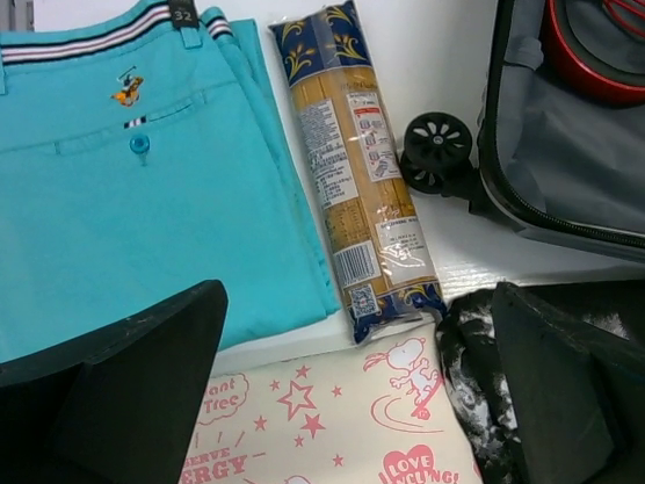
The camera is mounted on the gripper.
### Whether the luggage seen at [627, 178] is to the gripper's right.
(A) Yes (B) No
A

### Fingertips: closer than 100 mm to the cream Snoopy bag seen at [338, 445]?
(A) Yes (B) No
B

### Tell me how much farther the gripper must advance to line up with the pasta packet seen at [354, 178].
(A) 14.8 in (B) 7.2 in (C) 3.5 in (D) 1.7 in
B

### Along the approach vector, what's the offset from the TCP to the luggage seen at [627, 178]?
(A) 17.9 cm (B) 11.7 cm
A

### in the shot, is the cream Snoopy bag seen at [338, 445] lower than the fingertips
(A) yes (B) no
A

